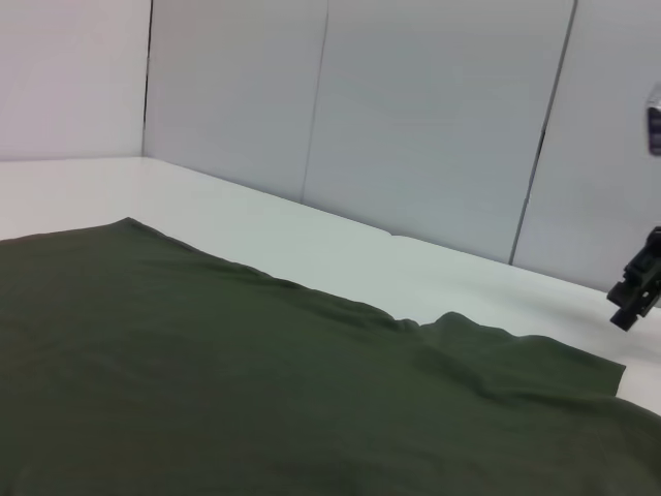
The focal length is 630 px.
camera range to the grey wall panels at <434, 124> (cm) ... 95.8
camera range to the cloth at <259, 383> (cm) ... 47.9
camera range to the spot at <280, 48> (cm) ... 106.8
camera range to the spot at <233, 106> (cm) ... 113.8
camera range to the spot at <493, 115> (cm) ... 91.2
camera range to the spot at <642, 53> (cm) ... 80.4
